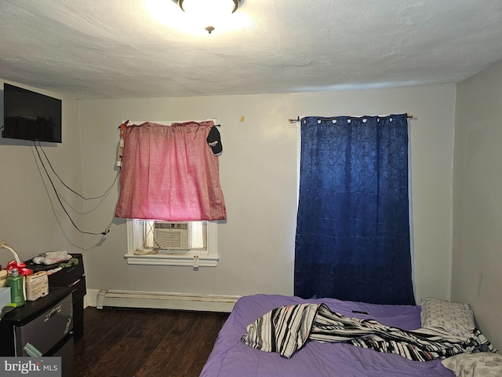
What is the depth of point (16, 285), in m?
2.043
